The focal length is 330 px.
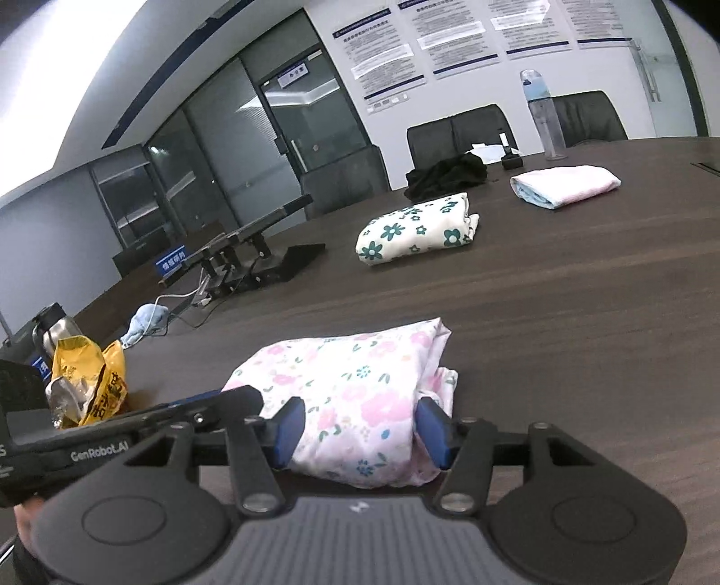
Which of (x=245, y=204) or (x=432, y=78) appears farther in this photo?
(x=245, y=204)

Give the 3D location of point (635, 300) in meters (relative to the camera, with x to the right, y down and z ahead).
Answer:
(0.219, -0.020, 0.199)

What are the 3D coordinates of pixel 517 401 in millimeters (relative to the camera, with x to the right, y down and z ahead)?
(96, 46, 186)

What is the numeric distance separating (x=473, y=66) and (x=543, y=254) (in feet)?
9.26

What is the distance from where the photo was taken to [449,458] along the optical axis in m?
0.09

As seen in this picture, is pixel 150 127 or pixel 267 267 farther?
pixel 150 127

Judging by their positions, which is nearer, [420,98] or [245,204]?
[420,98]

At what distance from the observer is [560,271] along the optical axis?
281 mm

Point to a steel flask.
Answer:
[54, 329]

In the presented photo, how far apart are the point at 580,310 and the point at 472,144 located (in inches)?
51.97

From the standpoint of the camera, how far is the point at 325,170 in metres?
1.60

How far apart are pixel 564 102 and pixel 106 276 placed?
15.067 ft

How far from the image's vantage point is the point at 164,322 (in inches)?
32.58

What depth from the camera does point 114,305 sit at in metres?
1.70

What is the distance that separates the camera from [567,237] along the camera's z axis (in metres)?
0.33

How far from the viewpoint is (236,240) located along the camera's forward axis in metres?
0.57

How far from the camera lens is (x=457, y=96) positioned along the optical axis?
7.478 feet

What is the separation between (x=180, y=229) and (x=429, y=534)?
5239mm

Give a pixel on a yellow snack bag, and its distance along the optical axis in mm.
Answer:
(90,383), 372 mm
